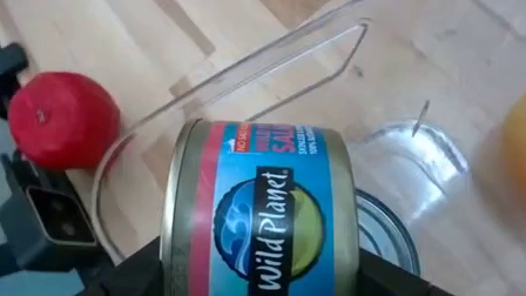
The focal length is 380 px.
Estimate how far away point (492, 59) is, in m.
0.210
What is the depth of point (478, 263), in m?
0.192
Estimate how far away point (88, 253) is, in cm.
24.1
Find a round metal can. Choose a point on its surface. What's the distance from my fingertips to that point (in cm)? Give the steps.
Where the fingertips would meet: at (251, 250), depth ~ 10.9 cm
Round metal can: at (262, 239), depth ~ 8.1 cm
Ahead = object depth - fingertip depth = 8.1 - 10.9 = -2.8 cm
Right of the fingertips ~ 0.0 cm
Down from the fingertips ~ -0.7 cm
Distance = sqrt(ahead**2 + right**2 + down**2) = sqrt((-2.8)**2 + 0.0**2 + (-0.7)**2) = 2.9 cm
